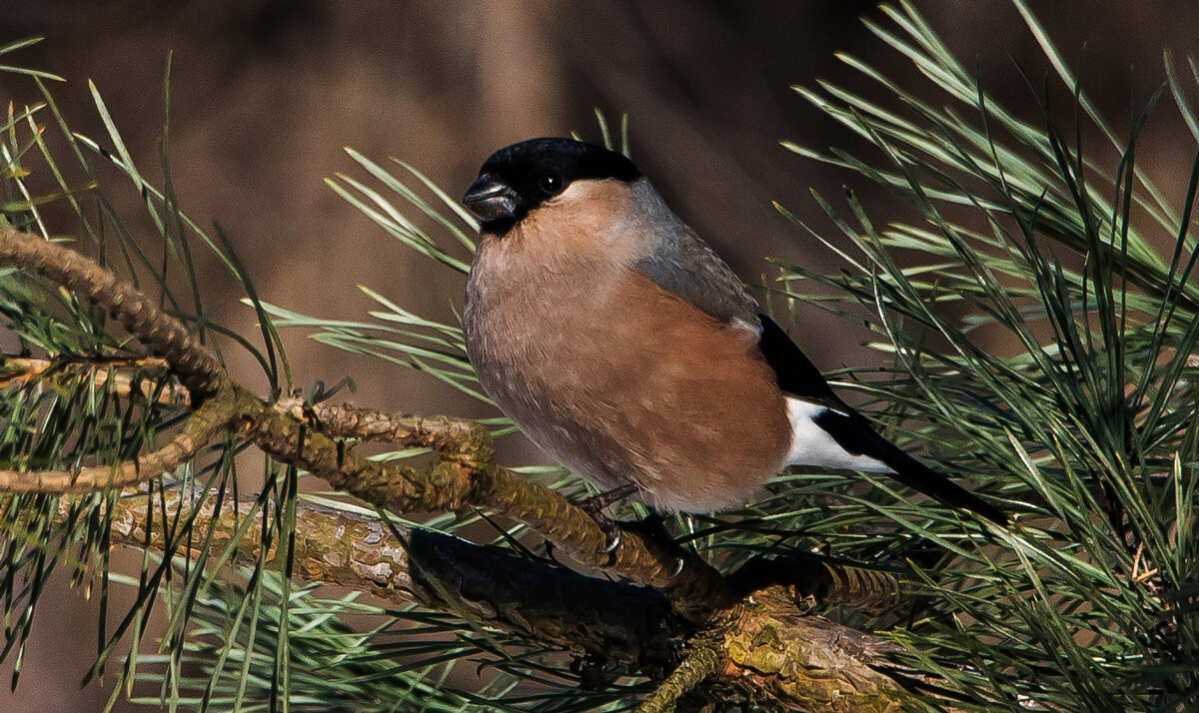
The nearer to the camera, of the surface at (28, 251) and the surface at (19, 429), is the surface at (28, 251).
The bird at (643, 343) has a depth from the camera of 40.8 centimetres.
The actual distance between the surface at (19, 429) and the bird at (643, 343) is close to 15.5 centimetres.
